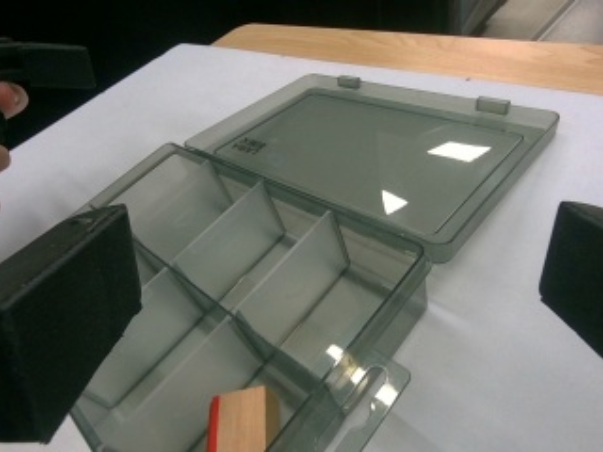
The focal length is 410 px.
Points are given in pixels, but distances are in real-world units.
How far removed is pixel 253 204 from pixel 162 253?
6.7cm

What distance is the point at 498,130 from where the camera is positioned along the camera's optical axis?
0.827ft

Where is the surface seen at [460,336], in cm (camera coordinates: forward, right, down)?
(17.3, 6.8, 4.7)

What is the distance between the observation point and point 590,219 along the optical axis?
0.234 feet

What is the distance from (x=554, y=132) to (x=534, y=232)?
0.249ft

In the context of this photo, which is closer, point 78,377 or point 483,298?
point 78,377

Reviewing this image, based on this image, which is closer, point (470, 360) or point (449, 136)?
point (470, 360)

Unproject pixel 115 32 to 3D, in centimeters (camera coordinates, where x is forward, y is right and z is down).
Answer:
(77.8, -35.1, -36.6)

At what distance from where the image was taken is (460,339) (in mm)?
172

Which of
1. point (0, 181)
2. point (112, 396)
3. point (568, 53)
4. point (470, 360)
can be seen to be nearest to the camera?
point (470, 360)

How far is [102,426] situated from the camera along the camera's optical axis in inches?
6.66

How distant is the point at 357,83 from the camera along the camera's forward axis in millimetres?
323

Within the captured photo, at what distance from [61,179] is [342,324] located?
0.314 metres

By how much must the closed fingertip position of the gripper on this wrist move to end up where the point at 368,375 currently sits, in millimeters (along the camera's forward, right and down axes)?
(25, 11, 44)

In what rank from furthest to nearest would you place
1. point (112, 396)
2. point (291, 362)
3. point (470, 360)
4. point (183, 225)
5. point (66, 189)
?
point (66, 189), point (183, 225), point (112, 396), point (470, 360), point (291, 362)

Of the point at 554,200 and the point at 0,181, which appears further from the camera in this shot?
the point at 0,181

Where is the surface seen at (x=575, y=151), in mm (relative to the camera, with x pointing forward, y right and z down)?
(224, 153, -41)

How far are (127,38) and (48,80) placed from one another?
62.4cm

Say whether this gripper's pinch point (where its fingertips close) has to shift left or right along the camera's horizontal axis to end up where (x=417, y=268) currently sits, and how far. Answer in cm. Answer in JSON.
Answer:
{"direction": "right", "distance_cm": 3.3}

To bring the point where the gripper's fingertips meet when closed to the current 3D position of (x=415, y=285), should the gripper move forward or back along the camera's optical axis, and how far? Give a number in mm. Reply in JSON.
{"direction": "forward", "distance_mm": 43}

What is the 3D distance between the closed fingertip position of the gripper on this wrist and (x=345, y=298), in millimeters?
94

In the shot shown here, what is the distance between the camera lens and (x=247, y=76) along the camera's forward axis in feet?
1.360

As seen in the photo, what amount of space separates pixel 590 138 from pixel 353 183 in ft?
0.450

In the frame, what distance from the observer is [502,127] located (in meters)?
0.252

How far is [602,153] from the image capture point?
21.8 centimetres

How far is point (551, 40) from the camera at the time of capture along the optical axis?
156.8 centimetres

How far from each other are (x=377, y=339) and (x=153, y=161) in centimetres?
19.5
